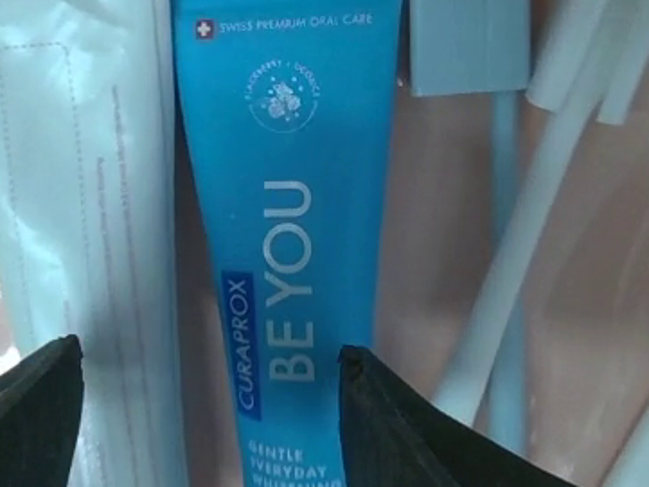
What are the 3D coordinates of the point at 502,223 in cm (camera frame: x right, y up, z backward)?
(3.7, 0.4, -17.0)

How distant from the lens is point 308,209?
15.1 cm

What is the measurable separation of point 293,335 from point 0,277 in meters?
0.061

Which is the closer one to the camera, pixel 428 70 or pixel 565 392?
pixel 428 70

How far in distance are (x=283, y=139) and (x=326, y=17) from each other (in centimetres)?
2.4

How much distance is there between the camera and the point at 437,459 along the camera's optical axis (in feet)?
0.293

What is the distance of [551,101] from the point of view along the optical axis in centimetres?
14.5

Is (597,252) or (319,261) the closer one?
(319,261)

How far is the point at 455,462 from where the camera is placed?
88 mm

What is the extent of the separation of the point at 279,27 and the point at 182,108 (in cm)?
2.5

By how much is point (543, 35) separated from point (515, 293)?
5.2 centimetres

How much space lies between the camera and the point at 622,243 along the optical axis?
177 mm

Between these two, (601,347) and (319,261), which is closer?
(319,261)

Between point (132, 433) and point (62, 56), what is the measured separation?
0.257 feet

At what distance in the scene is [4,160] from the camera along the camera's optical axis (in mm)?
148

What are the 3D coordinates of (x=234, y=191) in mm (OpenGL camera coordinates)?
(-18, 10, -152)

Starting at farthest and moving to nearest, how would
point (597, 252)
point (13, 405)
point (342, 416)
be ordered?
point (597, 252)
point (342, 416)
point (13, 405)

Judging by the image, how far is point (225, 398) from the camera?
18.4cm

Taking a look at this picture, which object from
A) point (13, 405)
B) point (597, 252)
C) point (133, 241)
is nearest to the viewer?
point (13, 405)

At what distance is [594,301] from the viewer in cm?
18.1

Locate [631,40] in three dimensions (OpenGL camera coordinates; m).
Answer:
(0.052, 0.035, -0.140)

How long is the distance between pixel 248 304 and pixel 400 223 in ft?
0.129

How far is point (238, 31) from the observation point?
148 mm
